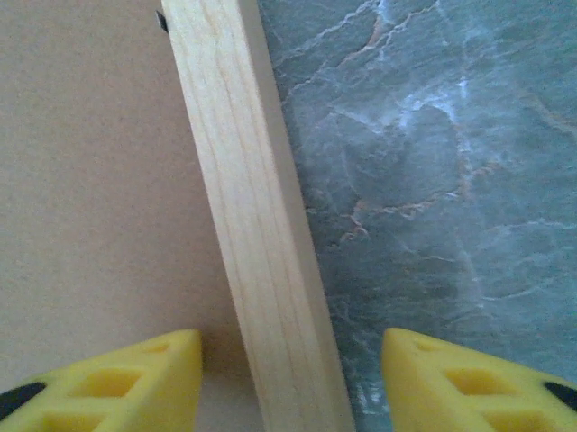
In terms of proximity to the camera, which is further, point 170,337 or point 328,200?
point 328,200

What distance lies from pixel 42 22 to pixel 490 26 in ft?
0.459

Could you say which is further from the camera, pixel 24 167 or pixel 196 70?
pixel 24 167

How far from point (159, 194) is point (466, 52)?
10.2cm

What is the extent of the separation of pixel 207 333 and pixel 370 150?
0.264 feet

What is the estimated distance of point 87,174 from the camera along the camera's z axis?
125 millimetres

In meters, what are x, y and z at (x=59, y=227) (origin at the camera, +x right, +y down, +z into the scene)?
(-0.086, 0.005, 0.129)

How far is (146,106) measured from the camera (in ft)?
0.382

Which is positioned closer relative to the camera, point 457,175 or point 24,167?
point 457,175

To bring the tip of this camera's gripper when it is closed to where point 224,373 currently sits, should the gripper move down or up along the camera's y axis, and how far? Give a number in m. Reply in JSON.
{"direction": "down", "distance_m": 0.020}

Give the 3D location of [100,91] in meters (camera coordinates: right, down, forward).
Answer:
(-0.066, -0.042, 0.120)

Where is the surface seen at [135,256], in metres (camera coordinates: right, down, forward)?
(-0.055, 0.016, 0.124)

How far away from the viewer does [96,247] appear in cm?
12.7

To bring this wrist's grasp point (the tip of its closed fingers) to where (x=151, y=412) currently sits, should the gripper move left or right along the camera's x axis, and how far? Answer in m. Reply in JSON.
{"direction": "left", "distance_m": 0.025}

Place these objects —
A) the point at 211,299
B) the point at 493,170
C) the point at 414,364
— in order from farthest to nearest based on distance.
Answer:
1. the point at 211,299
2. the point at 493,170
3. the point at 414,364

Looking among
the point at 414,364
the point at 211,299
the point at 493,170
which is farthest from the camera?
the point at 211,299

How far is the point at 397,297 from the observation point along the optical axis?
10.4 centimetres

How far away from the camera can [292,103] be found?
0.104 metres

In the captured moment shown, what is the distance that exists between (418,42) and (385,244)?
57 mm

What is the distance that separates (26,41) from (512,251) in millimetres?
169

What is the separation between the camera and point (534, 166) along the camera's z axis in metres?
0.093

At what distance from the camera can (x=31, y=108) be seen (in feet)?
0.409

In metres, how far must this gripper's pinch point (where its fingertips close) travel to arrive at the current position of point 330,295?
0.021

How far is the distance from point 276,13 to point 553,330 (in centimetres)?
11.9

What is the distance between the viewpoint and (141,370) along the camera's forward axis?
71 mm

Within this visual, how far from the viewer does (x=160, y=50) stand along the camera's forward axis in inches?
4.42

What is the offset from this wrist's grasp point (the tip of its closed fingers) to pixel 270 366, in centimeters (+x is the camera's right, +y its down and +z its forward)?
(-0.6, 0.6, 0.0)
